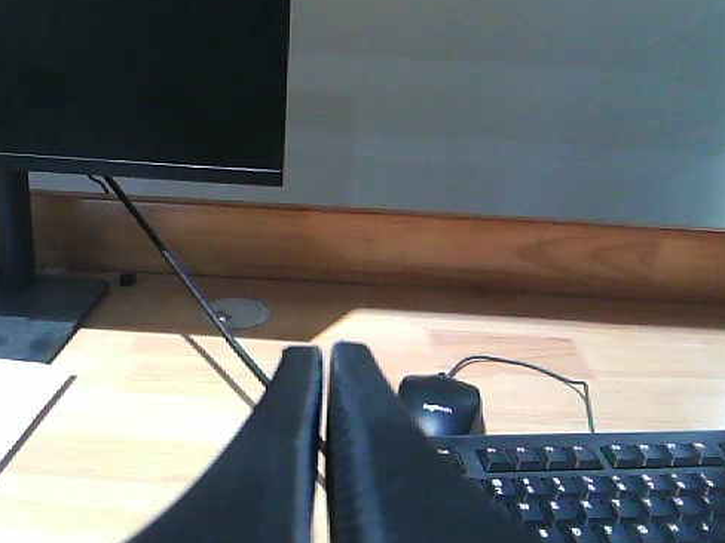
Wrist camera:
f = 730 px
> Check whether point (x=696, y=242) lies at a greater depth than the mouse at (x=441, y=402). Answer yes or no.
yes
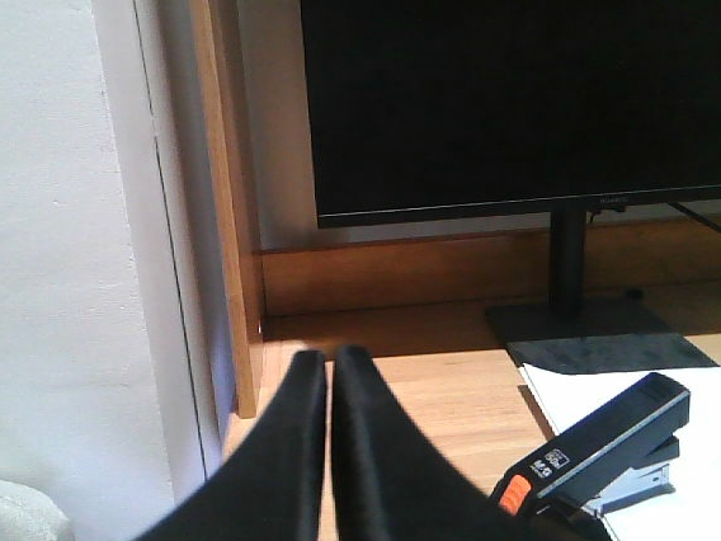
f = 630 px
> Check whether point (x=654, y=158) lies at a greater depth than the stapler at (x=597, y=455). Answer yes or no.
yes
